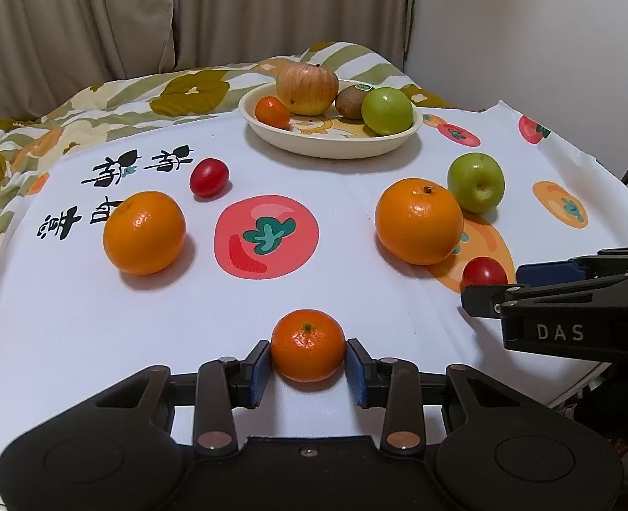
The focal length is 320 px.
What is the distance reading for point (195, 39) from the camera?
100.4 centimetres

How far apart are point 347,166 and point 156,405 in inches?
10.29

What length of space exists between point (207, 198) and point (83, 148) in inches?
27.40

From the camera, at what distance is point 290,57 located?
116.0cm

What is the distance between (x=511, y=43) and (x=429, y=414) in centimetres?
111.7

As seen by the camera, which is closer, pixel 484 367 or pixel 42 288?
pixel 484 367

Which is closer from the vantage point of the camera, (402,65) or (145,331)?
(145,331)

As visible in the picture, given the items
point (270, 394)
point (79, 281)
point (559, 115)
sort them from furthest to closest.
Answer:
1. point (559, 115)
2. point (79, 281)
3. point (270, 394)

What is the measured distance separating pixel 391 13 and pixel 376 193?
4.548 feet

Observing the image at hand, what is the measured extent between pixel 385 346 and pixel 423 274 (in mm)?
63

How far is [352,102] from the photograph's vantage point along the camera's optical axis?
329mm

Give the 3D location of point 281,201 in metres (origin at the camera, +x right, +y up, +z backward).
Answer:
(-0.025, 0.043, -0.251)

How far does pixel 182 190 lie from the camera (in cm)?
25.9

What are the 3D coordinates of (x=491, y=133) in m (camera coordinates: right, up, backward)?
(0.260, 0.183, -0.394)

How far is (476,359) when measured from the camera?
164 mm

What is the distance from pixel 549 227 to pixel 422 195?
182 millimetres

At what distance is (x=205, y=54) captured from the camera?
1.09 meters

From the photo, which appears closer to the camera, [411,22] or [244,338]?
[244,338]

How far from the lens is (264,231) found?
0.746 feet

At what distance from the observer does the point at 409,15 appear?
1.10 metres

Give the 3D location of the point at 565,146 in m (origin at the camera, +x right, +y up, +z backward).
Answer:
(0.341, 0.154, -0.317)

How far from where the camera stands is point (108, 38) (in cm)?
84.4

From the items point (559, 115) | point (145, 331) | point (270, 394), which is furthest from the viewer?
point (559, 115)
